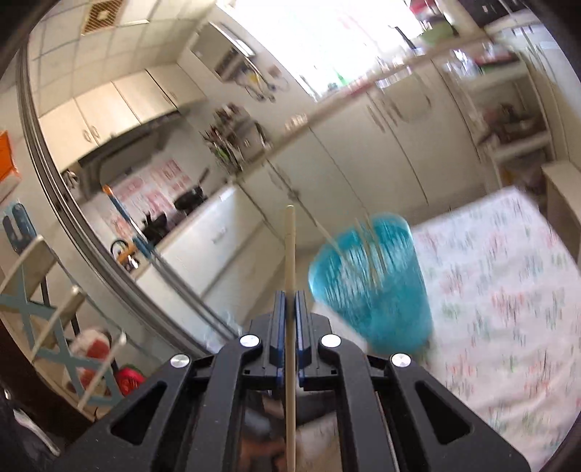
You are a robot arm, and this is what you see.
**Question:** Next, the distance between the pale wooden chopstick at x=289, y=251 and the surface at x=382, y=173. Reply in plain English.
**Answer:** I'd say 43.3 inches.

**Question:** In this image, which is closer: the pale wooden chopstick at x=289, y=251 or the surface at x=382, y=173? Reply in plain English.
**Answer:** Going with the pale wooden chopstick at x=289, y=251.

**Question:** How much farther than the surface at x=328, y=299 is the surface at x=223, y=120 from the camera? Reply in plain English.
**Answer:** Depth difference is 58.9 inches.

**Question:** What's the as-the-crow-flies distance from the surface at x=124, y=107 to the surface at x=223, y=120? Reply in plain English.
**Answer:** About 36.4 inches, straight-line.

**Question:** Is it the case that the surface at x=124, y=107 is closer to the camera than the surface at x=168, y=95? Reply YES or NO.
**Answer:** YES

